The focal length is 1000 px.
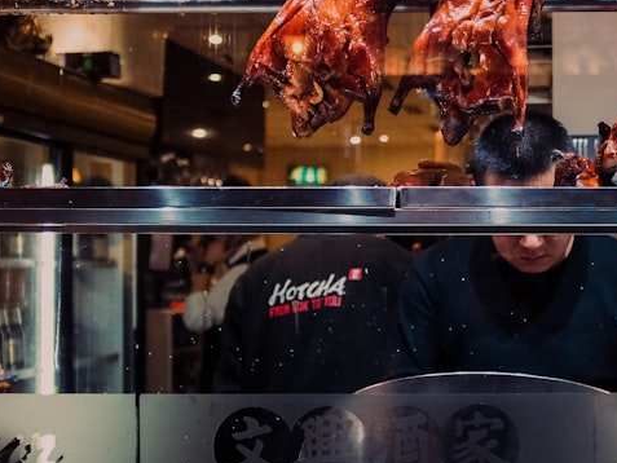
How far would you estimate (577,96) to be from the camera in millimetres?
3431

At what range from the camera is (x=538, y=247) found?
2.86 meters

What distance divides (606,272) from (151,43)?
2.10m

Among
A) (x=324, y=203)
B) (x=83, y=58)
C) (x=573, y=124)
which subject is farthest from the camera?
(x=83, y=58)

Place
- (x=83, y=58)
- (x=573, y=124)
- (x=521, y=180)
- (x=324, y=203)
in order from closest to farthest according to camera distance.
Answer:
1. (x=324, y=203)
2. (x=521, y=180)
3. (x=573, y=124)
4. (x=83, y=58)

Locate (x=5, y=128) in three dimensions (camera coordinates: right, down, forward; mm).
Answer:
(-1202, -417, 4192)

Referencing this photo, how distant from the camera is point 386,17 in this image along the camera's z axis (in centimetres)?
210

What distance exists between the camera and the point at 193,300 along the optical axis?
3.50 meters

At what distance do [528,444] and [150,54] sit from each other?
7.76 feet

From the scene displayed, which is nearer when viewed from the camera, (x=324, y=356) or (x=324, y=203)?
(x=324, y=203)

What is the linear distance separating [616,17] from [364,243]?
126cm

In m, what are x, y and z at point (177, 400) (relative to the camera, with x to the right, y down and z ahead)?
(-0.32, 0.41, 2.56)

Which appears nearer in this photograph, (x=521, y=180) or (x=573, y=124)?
(x=521, y=180)

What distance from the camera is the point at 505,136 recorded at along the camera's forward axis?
9.25ft

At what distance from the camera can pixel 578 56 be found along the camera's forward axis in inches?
135

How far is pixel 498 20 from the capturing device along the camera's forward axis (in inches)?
77.5

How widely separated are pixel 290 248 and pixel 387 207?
144 cm

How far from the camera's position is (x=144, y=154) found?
430 centimetres

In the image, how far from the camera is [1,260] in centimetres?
361

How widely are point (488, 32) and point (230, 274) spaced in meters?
1.75

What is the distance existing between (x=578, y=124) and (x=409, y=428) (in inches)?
56.7

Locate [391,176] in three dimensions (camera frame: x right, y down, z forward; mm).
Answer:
(283, -187, 3414)

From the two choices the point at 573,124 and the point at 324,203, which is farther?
the point at 573,124
